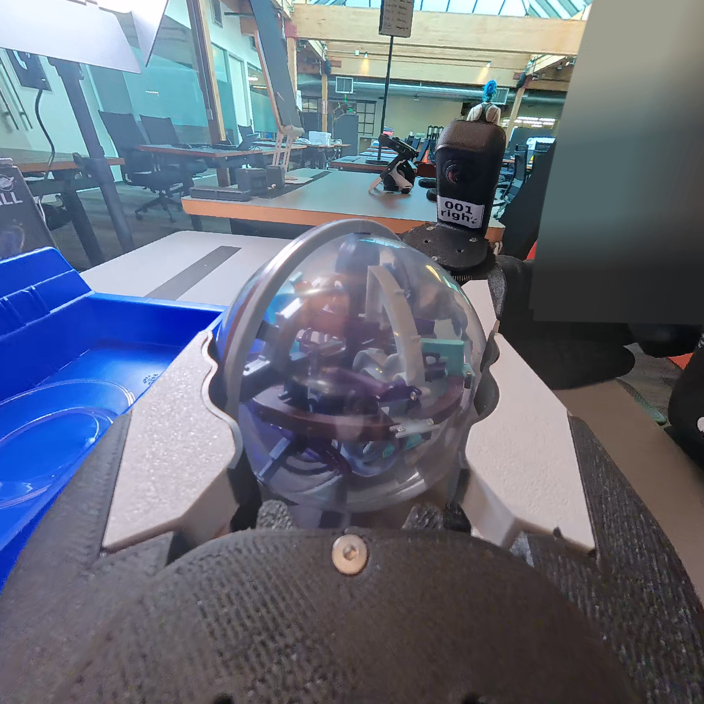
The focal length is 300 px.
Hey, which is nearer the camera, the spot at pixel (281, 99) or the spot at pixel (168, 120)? the spot at pixel (281, 99)
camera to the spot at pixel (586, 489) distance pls 0.06 m
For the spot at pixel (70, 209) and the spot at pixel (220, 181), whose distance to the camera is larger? the spot at pixel (220, 181)
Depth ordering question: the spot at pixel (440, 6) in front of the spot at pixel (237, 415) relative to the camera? no
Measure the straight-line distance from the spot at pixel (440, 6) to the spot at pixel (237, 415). 7.71 m
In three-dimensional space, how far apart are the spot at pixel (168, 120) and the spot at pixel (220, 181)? 1.94 m
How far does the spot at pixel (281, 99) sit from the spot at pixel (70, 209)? 1.74 m
